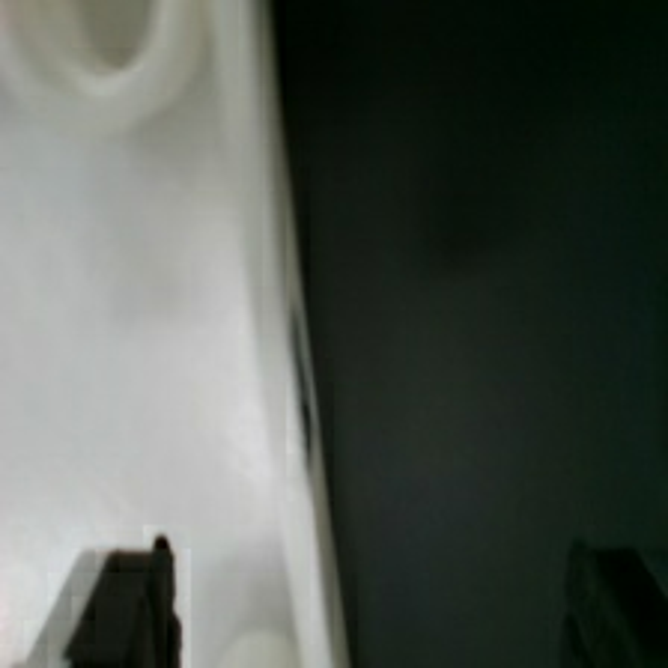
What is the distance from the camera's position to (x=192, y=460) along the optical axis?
124 millimetres

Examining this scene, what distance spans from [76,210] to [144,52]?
0.027m

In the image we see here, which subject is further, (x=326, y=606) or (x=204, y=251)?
(x=326, y=606)

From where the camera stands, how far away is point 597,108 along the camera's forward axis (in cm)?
11.5

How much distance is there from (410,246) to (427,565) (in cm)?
5.5

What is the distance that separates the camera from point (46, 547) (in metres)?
0.126

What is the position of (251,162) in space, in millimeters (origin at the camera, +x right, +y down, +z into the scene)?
(-20, -22, 111)

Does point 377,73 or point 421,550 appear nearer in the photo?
point 377,73

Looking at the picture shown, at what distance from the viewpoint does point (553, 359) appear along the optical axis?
0.417 ft

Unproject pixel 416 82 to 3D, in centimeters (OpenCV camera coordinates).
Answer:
(1.8, -3.2, 11.0)

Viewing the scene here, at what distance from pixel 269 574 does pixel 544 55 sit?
10.3 cm

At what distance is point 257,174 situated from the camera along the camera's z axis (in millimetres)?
111

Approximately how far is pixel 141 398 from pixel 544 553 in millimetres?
116

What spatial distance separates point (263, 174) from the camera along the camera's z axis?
0.366ft

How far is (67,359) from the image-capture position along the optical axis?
116 mm

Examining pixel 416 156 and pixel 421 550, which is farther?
pixel 421 550

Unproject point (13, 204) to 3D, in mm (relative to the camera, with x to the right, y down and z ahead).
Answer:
(-75, -16, 108)

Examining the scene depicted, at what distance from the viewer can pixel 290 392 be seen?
0.123 meters

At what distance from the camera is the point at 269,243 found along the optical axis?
0.115 m

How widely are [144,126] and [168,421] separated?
42mm

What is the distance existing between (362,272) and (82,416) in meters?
0.073
